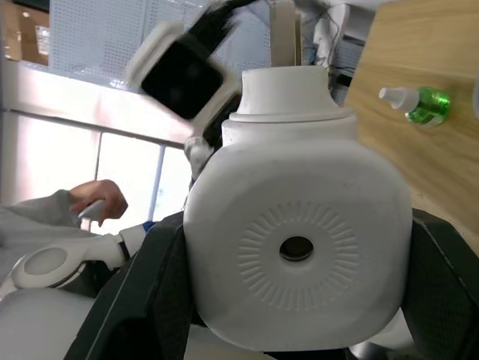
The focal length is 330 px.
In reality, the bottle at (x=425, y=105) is 4 cm wide.
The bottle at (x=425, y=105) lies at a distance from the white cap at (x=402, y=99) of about 3 cm.
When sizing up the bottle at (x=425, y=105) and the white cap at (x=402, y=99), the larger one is the bottle.
